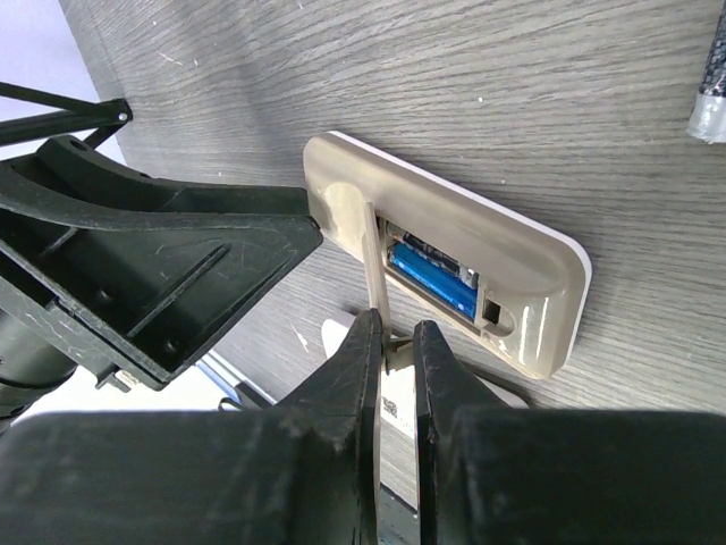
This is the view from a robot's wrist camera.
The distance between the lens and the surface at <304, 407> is three inches.
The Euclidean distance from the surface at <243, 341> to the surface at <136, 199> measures ten inches.
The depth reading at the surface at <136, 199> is nine inches.
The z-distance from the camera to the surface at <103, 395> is twenty-six inches.
